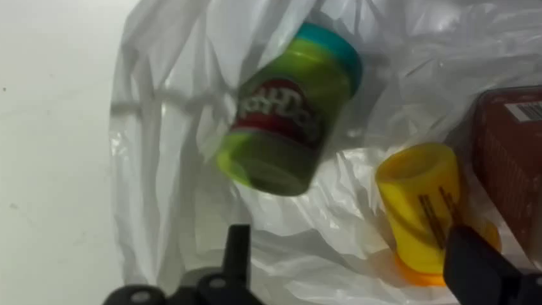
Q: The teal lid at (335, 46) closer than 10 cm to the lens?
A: no
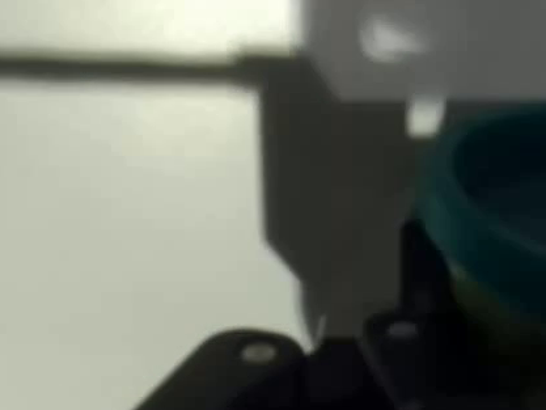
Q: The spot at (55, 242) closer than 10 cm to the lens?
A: no
